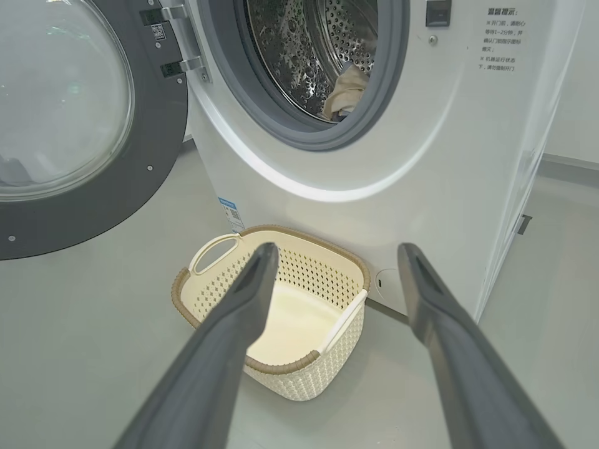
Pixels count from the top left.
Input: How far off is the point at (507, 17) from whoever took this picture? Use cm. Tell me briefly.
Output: It's 24.1 cm away.
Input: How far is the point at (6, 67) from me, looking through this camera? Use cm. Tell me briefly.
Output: The depth is 37.1 cm.
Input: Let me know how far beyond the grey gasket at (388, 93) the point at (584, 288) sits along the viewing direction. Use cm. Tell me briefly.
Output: Around 17.1 cm, I think.
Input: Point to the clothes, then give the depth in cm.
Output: (344, 93), 51.3 cm
